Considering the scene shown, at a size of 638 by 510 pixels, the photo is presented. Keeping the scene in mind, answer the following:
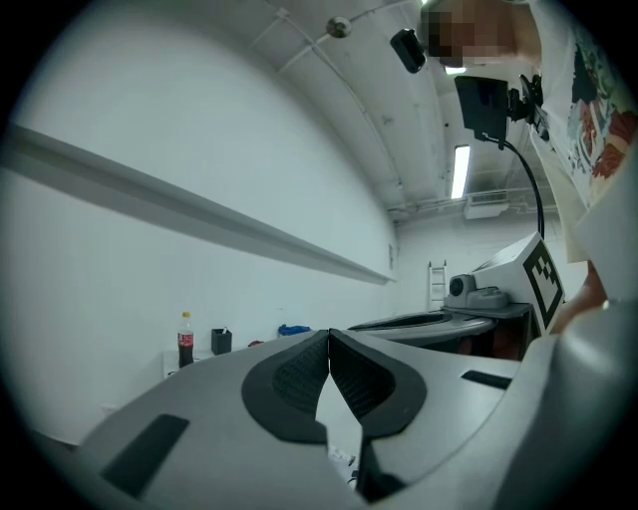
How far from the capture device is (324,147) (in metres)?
1.343

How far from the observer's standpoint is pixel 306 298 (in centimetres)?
118.6

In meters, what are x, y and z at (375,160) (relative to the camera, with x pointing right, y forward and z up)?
(0.783, 1.941, 1.413)

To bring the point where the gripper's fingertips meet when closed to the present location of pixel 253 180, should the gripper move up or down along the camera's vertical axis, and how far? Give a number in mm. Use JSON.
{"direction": "up", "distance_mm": 477}

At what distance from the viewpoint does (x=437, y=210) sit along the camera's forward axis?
291.0 cm

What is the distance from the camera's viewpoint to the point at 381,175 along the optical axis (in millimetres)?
2212

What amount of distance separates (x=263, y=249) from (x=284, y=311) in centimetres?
45.3

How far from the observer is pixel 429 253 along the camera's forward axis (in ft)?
9.820

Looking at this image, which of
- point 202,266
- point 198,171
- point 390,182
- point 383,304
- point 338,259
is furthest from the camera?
point 383,304

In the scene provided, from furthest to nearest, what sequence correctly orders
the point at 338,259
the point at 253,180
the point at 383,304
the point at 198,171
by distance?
the point at 383,304 > the point at 338,259 > the point at 253,180 > the point at 198,171

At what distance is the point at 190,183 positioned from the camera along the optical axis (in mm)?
487

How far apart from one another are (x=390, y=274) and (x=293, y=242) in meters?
2.326

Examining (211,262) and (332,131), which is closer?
(211,262)

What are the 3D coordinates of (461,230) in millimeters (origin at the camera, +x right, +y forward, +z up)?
(3100, 2637, 573)

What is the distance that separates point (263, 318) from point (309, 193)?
95.5 centimetres

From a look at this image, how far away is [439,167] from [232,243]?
3.066 metres

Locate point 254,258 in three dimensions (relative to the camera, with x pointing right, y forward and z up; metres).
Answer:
(-0.415, 0.876, -0.015)

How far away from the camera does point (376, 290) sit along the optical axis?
7.982 feet

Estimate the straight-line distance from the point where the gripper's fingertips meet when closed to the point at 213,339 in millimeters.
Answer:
819

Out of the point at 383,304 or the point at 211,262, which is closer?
the point at 211,262

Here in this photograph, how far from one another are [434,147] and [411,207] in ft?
4.306

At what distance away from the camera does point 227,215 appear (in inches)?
27.76

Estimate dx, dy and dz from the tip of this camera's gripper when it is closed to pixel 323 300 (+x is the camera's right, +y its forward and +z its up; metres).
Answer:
(0.002, 1.235, -0.353)

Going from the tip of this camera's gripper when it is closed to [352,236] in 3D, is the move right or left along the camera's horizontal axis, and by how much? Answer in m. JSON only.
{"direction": "right", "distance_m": 0.319}

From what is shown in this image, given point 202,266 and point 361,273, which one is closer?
point 202,266

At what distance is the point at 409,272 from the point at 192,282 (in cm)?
369.9

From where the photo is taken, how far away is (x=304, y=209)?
1062mm
